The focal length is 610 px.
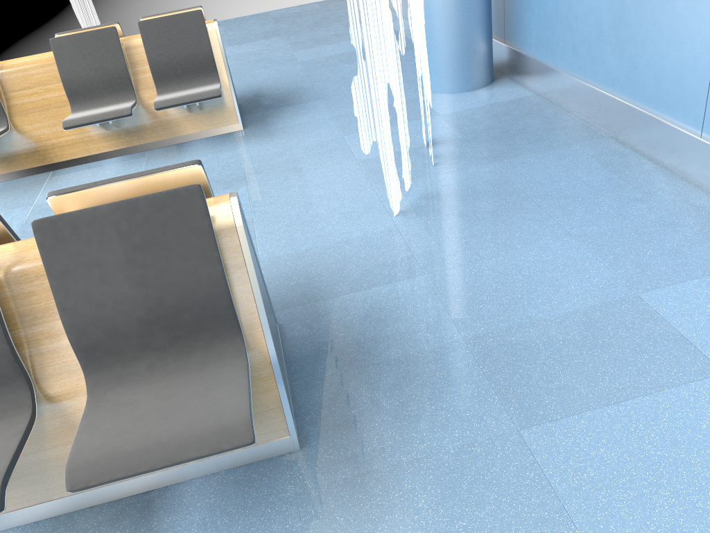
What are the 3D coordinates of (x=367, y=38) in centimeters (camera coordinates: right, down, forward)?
(6, -104, 280)

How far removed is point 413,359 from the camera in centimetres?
235

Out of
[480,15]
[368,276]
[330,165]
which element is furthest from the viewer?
[480,15]

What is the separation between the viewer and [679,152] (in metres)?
3.20

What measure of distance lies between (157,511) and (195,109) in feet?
11.8

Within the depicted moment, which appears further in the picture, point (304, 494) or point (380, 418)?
point (380, 418)

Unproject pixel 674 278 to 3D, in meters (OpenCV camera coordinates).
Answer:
(1.32, 0.05, 2.53)

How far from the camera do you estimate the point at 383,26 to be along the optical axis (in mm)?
2919

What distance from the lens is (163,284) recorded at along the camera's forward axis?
1.82m

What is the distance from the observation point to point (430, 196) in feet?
11.4

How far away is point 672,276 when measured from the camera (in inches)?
100

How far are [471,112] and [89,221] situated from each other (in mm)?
3316

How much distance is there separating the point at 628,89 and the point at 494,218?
1.23 m

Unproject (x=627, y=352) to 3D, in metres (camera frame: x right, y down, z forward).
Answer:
(0.98, 0.31, 2.21)

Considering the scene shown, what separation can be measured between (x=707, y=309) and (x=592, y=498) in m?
1.02

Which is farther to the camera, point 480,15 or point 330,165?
point 480,15

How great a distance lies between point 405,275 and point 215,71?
282 cm

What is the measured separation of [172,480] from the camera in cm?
201

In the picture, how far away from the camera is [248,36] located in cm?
809

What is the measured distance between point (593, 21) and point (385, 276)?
2.20 metres

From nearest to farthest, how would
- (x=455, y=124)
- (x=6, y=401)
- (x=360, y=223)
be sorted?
(x=6, y=401) → (x=360, y=223) → (x=455, y=124)

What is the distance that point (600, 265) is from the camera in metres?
2.68

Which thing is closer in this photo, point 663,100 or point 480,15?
point 663,100
